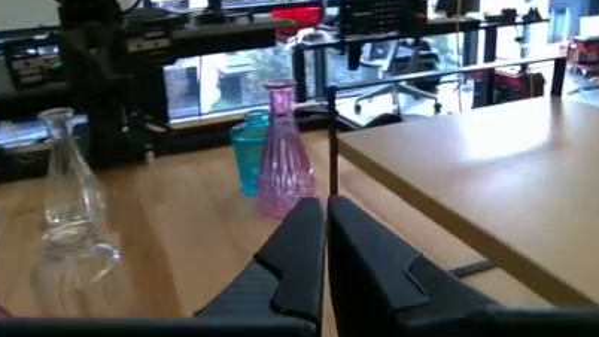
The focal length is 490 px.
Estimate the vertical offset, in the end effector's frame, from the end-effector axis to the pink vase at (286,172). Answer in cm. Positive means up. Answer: -17
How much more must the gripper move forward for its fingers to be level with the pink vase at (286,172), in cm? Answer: 38
